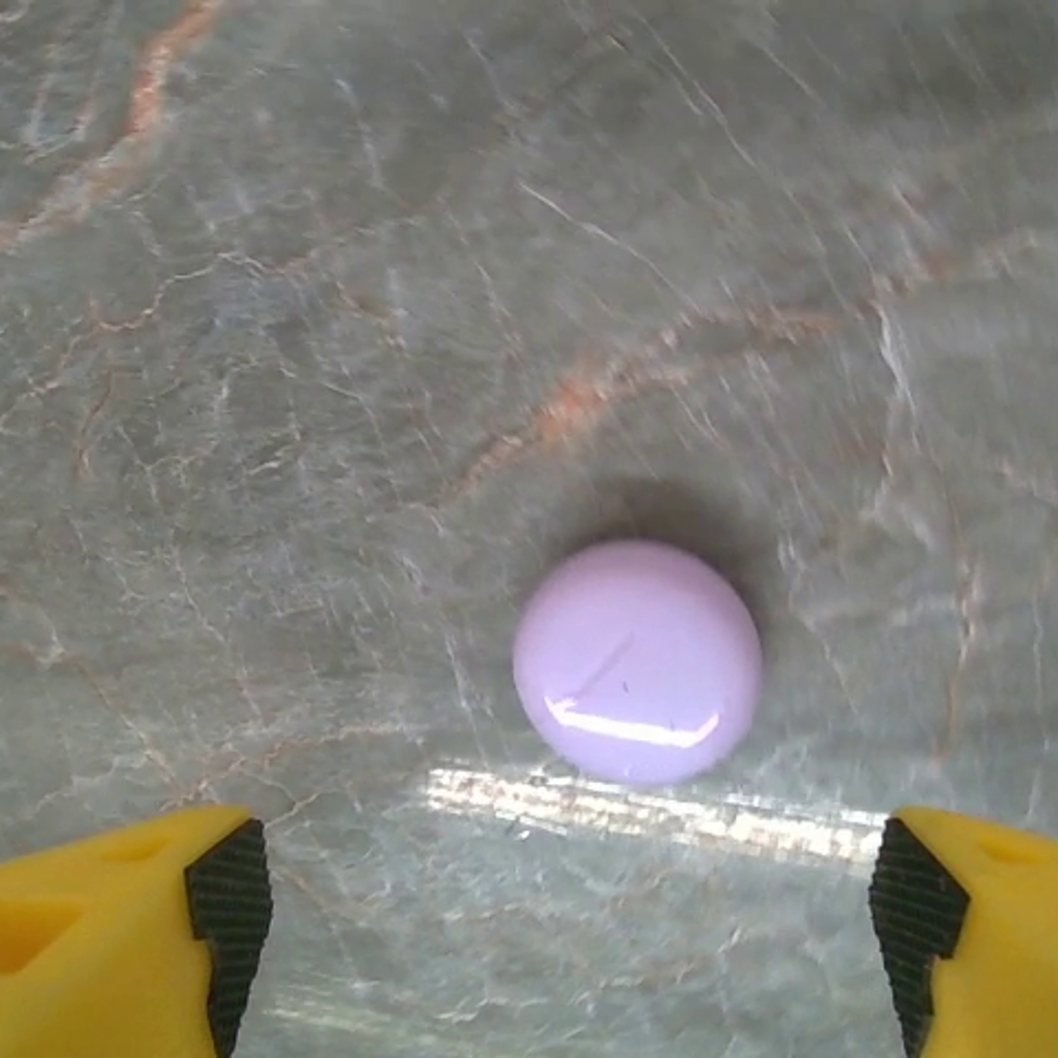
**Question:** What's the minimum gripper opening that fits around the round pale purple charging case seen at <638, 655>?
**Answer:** around 48 mm

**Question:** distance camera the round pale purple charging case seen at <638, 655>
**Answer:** around 161 mm

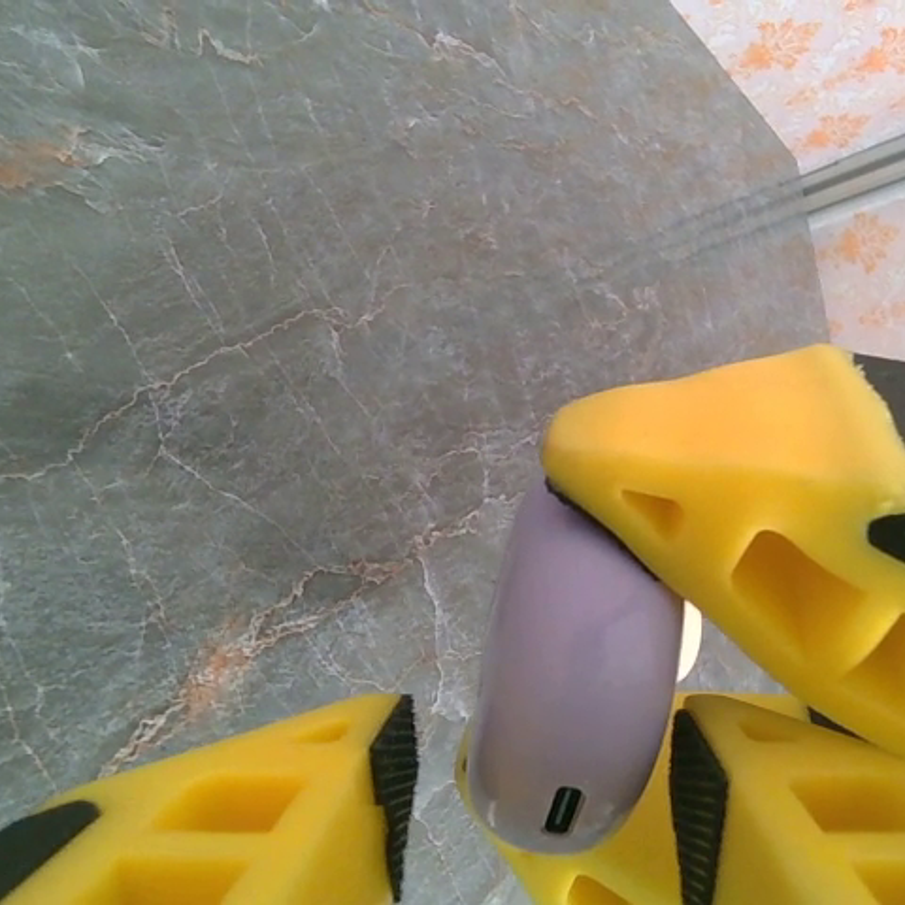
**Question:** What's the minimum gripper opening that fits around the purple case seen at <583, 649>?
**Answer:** around 20 mm

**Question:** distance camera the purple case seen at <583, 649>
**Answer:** around 74 mm

